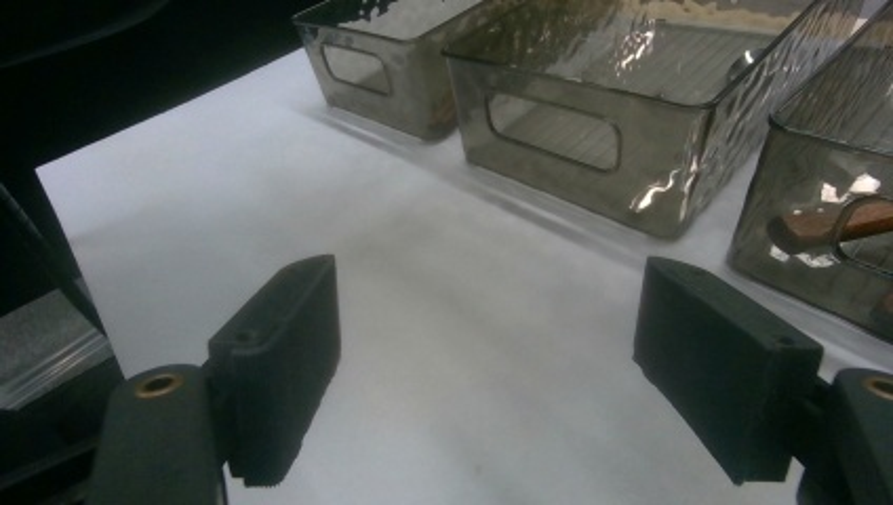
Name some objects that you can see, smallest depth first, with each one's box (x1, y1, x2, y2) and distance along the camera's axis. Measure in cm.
- transparent gray plastic bin: [729, 4, 893, 341]; 17.2 cm
- brown wooden handle: [767, 200, 893, 255]; 17.8 cm
- transparent gray plastic bin: [444, 0, 861, 238]; 19.7 cm
- transparent gray plastic bin: [293, 0, 518, 139]; 32.3 cm

